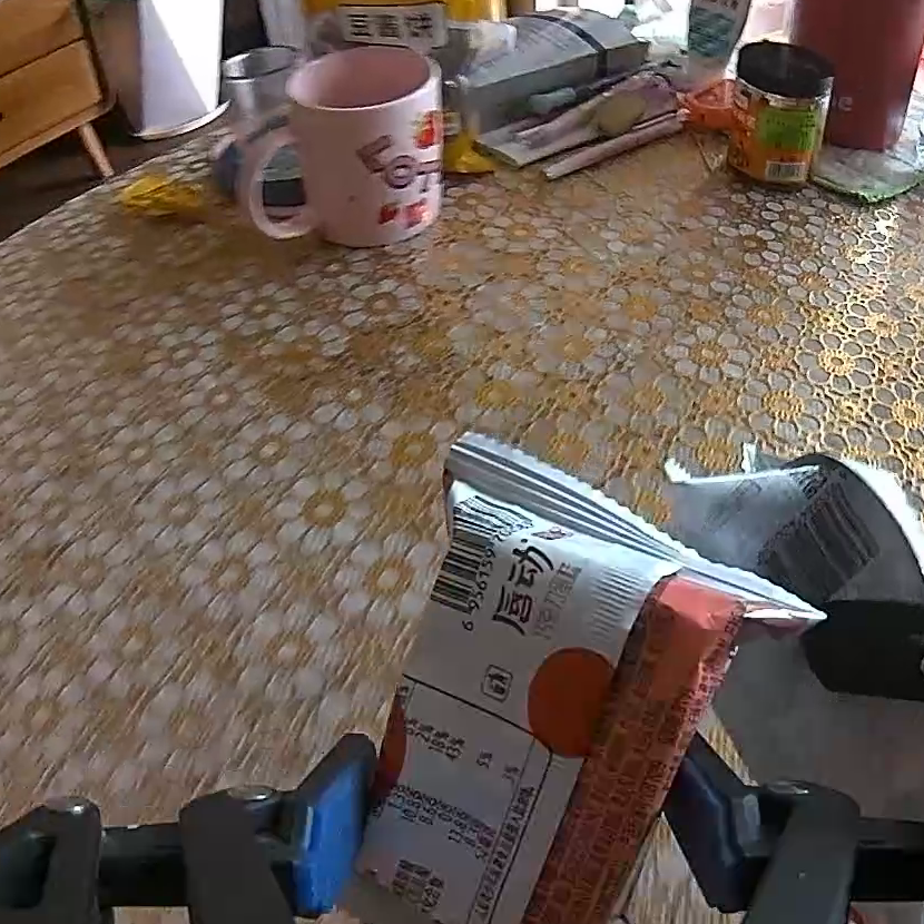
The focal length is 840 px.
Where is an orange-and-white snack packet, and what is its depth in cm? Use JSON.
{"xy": [553, 699], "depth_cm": 13.2}
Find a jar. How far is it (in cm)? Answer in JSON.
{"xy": [774, 115], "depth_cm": 45.3}
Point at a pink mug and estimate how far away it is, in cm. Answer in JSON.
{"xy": [362, 144], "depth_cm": 39.5}
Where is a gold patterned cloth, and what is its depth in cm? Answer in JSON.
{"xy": [81, 532], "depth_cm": 34.5}
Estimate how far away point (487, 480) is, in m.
0.16
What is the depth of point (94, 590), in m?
0.33
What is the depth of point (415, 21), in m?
0.40
